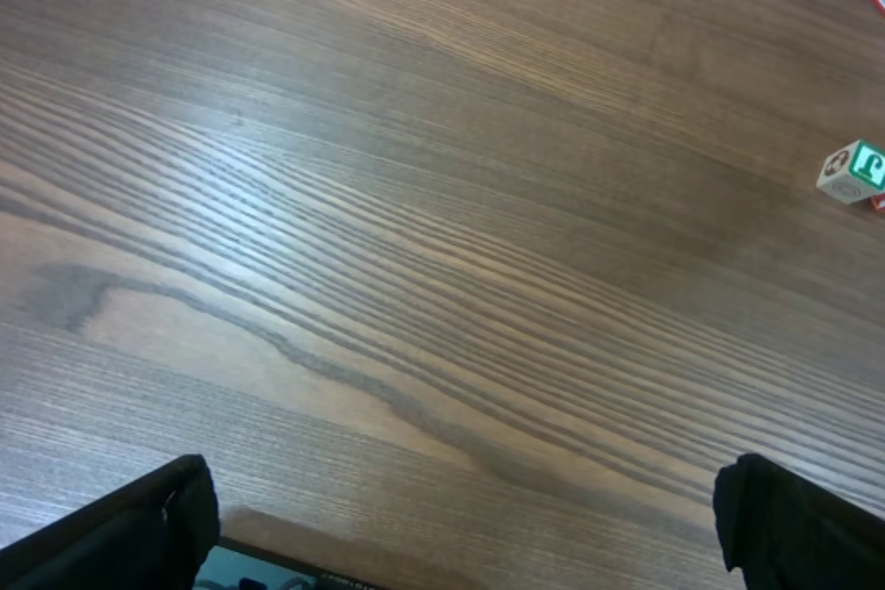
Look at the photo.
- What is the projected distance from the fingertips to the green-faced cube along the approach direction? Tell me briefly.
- Approx. 305 mm.
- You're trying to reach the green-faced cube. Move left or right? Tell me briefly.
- From what I can see, right.
